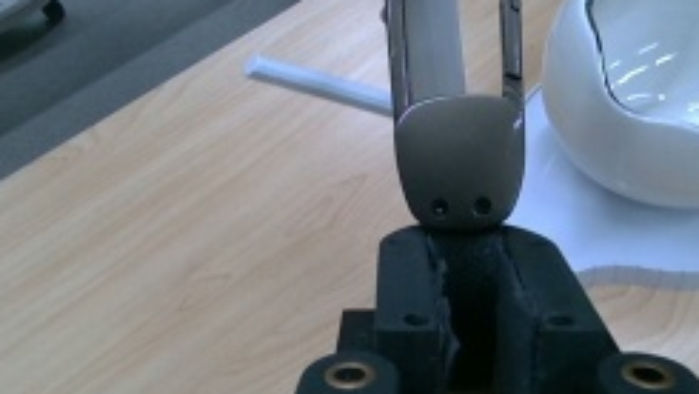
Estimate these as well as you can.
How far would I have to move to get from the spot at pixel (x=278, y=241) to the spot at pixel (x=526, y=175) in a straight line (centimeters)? Approx. 14.4 cm
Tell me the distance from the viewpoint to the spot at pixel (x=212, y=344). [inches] Approx. 12.6 in
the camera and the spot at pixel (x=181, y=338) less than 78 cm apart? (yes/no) Yes
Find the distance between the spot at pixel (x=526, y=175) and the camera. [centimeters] Approx. 33.6 cm
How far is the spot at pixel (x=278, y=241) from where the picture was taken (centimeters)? Approx. 35.6 cm
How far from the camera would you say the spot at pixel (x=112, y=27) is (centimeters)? Approx. 175.1 cm
